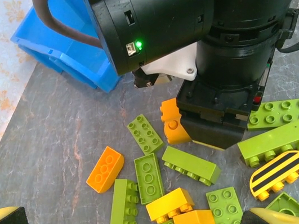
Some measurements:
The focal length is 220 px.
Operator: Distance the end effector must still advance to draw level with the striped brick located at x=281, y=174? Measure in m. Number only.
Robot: 0.104
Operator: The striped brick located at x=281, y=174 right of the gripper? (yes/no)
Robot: yes
